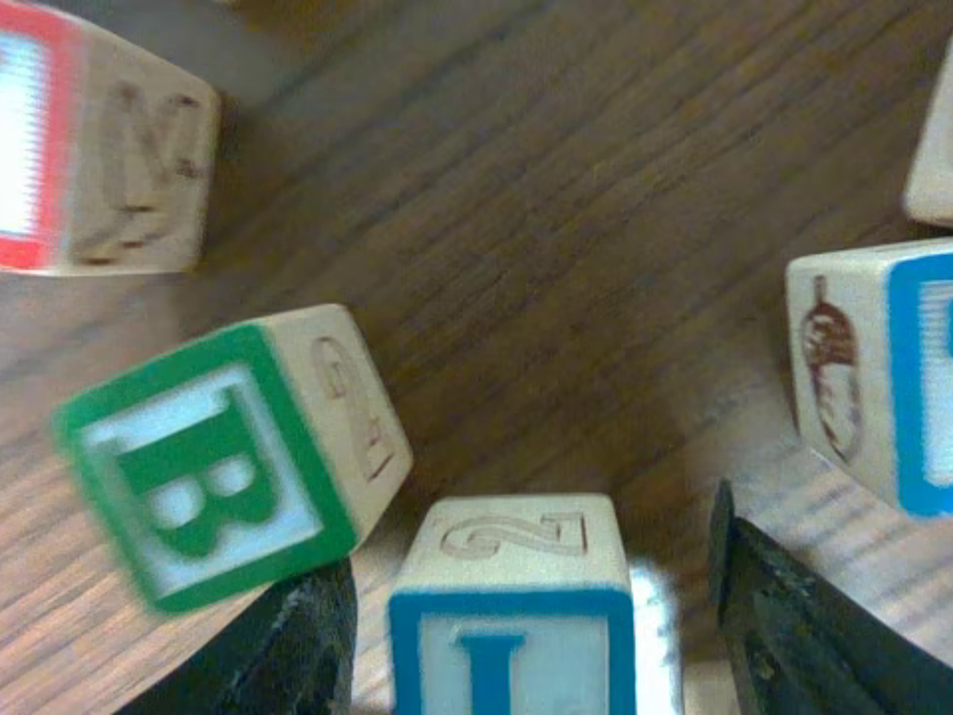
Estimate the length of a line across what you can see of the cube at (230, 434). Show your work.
Physical span ≈ 2.9 cm
Opposite edges: (190, 343), (293, 574)
Span in the image = sqrt((293 - 190)^2 + (574 - 343)^2) = 253 px
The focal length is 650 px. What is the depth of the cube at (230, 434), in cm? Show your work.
Depth = focal length * physical span / span in the image = 650 * 2.9 / 253 = 7.5 cm
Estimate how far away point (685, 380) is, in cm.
10.2
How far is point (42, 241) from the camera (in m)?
0.074
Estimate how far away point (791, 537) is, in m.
0.105
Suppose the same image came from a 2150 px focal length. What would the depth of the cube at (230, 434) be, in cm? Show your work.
Depth = focal length * physical span / span in the image = 2150 * 2.9 / 253 = 24.6 cm
